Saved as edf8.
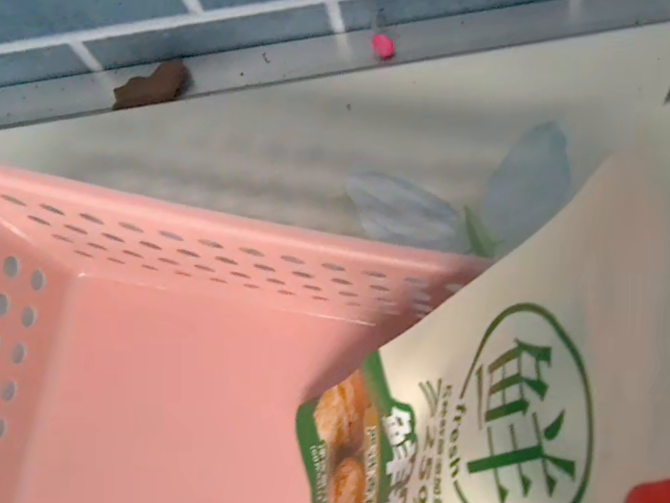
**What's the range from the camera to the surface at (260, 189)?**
Maybe 33.8 cm.

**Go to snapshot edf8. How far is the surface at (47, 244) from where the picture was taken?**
It's roughly 31.1 cm from the lens.

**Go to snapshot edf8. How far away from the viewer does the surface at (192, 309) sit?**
Roughly 32.4 cm.

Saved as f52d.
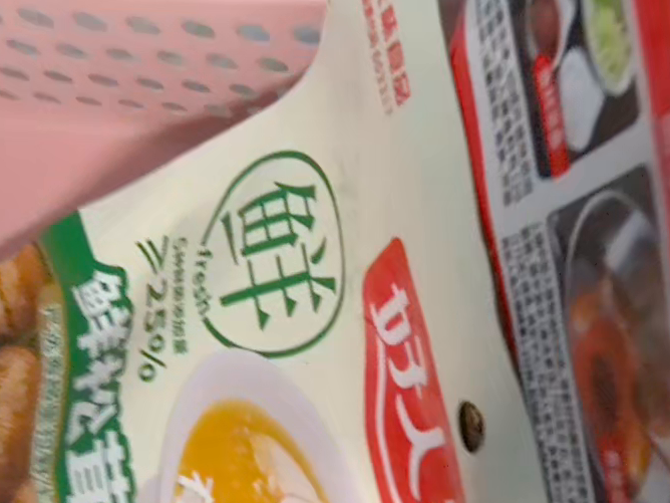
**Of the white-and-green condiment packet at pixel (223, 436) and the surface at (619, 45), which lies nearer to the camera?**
Looks like the surface at (619, 45).

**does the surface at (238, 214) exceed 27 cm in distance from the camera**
nope

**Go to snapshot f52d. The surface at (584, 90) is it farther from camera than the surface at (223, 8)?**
nope

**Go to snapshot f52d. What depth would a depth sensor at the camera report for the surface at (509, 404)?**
10.5 cm, roughly.

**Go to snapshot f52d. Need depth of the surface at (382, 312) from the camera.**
About 13.5 cm from the camera.

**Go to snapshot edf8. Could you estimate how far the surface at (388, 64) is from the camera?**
Approximately 36.6 cm.

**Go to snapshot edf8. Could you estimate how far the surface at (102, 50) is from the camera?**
38.3 cm.

